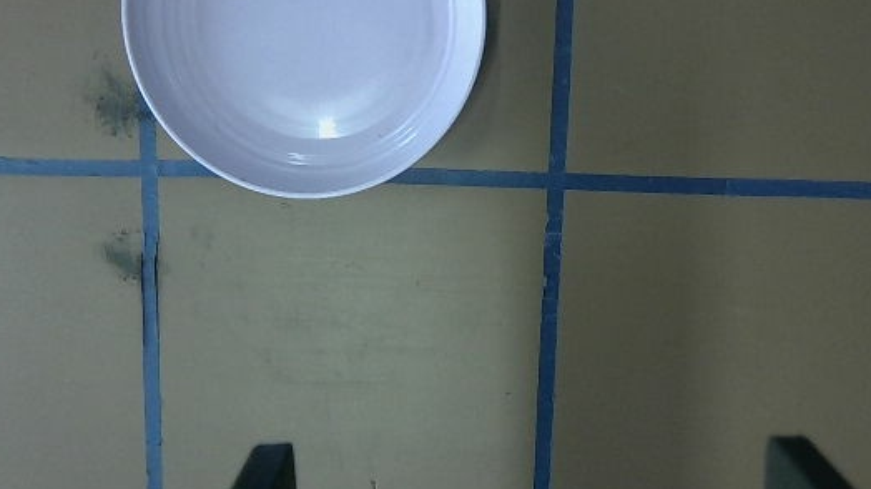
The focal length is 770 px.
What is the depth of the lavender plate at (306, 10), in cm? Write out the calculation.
Physical size ≈ 19.8 cm
Opposite edges: (122, 11), (486, 11)
Size in pixels = 486 - 122 = 364 px
Depth = focal length × physical size / size in pixels = 770 × 19.8 / 364 = 41.9 cm
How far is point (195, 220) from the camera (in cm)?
45.6
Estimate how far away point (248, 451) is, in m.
0.472
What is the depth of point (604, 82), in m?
0.436
